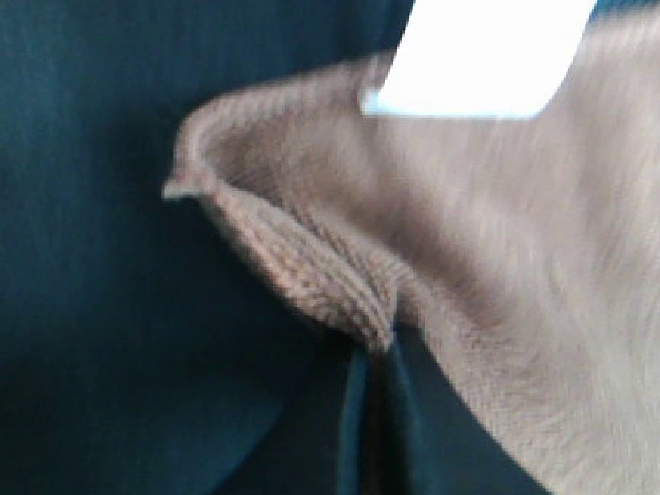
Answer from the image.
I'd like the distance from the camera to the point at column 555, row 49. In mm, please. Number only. 126
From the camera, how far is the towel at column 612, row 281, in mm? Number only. 142
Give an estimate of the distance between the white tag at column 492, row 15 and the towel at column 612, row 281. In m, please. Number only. 0.058
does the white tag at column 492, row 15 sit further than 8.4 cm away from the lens yep
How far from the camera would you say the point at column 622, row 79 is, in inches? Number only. 5.3
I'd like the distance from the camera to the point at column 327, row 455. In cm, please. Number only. 8.1
